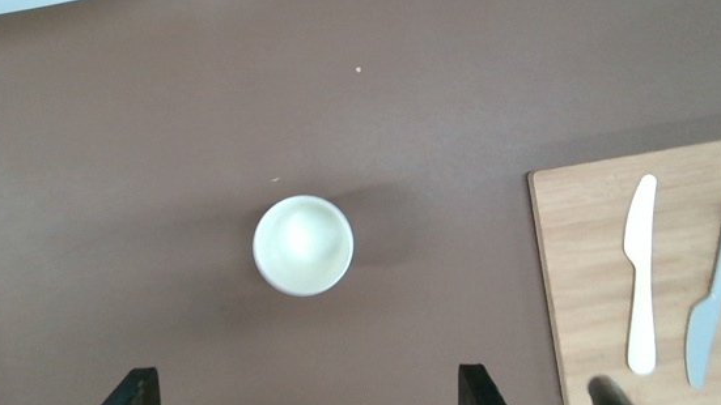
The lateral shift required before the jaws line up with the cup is 19mm to the left.
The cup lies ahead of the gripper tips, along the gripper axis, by 248mm.
